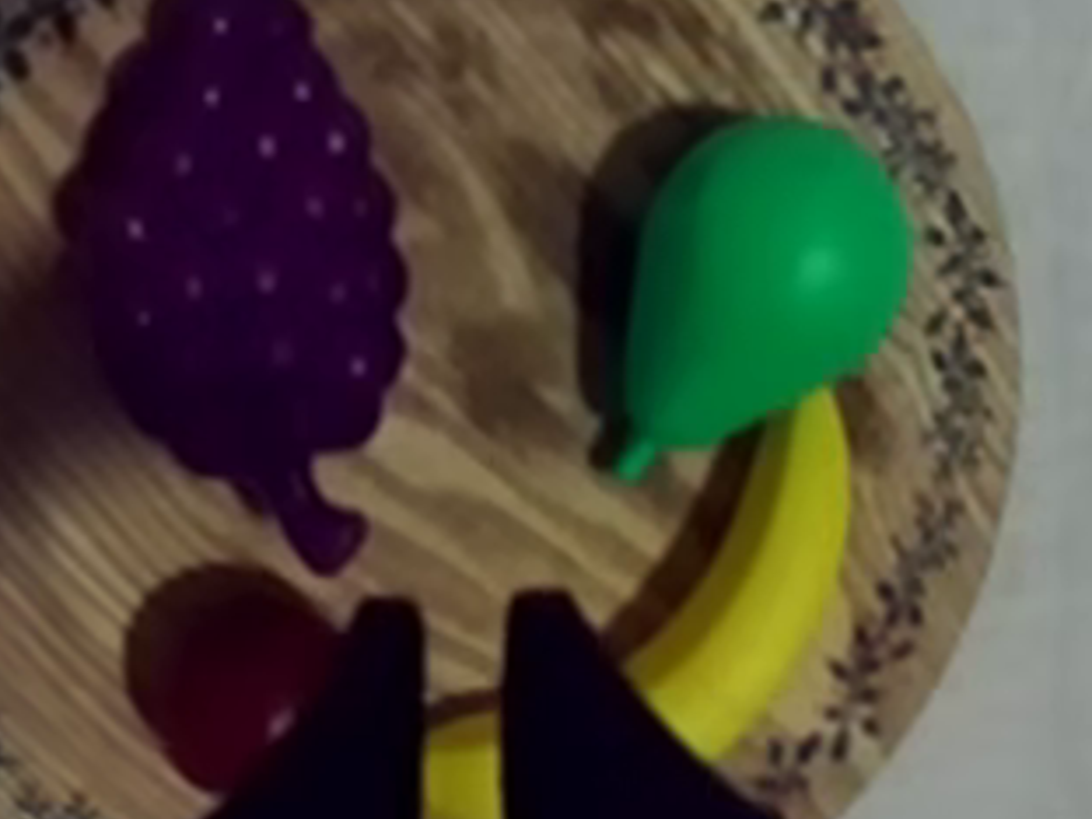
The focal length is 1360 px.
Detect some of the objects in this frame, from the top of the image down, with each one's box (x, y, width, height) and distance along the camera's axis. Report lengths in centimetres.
green toy pear: [612, 116, 302, 364], 29.7 cm
dark red object: [136, 581, 204, 213], 29.4 cm

